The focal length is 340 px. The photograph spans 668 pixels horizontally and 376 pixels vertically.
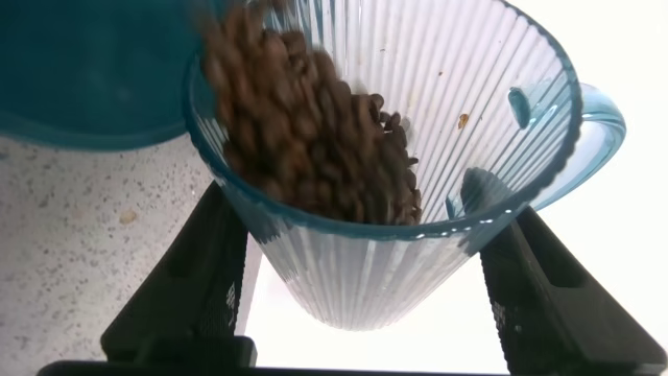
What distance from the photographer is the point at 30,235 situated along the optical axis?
16.3cm

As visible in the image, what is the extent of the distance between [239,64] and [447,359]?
17.32 inches

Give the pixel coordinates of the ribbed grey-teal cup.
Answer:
(406, 251)

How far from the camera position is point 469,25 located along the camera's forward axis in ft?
0.346

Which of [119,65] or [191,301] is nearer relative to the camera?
[191,301]

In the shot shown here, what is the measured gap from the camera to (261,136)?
0.096 m

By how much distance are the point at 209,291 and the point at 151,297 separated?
1.2 centimetres

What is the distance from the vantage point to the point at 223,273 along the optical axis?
86 millimetres

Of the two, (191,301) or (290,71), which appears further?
(290,71)

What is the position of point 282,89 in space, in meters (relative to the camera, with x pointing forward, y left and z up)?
(0.097, 0.014, 0.029)

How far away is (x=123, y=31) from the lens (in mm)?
123

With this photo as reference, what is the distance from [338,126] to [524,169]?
0.056 meters

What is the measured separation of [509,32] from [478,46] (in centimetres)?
1.0

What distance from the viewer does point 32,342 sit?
18.8cm

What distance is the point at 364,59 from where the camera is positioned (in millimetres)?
125

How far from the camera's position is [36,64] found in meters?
0.093

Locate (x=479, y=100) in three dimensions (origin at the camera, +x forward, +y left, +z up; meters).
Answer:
(0.112, -0.049, 0.030)

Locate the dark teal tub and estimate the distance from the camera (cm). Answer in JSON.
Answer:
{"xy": [85, 72], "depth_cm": 10.4}

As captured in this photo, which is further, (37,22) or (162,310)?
(37,22)
